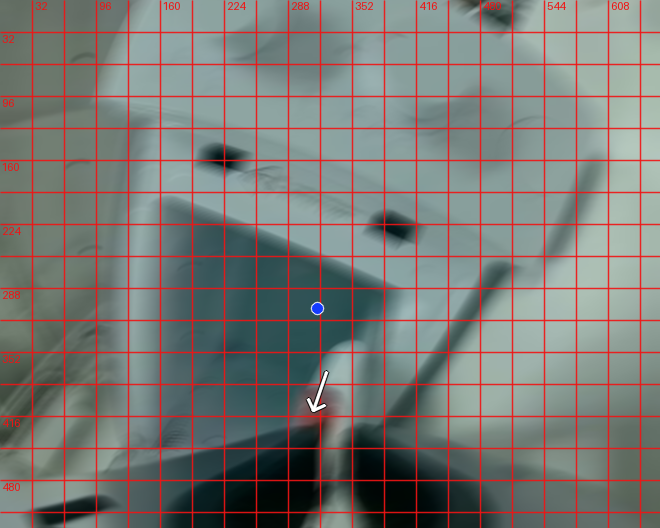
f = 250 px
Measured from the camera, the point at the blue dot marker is 16.6in away.
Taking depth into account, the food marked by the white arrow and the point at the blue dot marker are 11.8in apart.
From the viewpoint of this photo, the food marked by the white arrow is 4.9in away.
